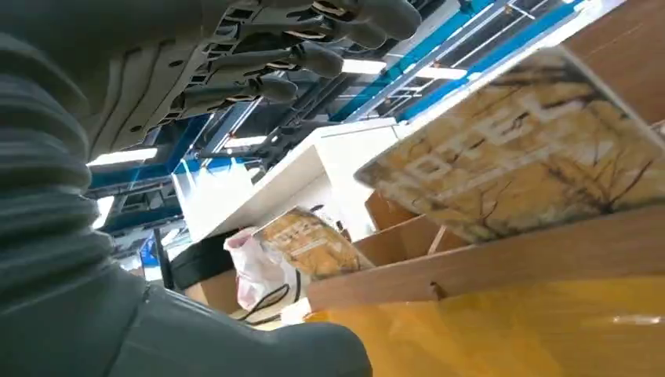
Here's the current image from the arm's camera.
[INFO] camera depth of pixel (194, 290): 1.013 m
